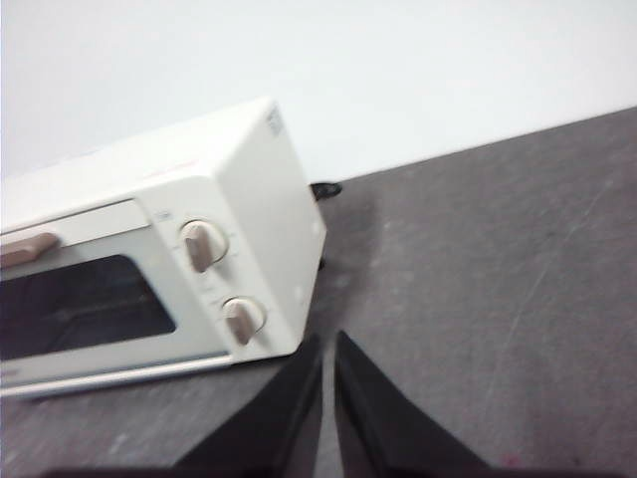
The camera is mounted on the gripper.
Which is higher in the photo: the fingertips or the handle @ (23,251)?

The handle @ (23,251).

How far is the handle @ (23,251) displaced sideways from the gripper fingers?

0.219 m to the left.

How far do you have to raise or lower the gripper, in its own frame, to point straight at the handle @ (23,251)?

0.055 m down.

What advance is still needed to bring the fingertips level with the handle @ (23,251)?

~0.195 m.

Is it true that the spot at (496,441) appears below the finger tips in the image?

Yes.

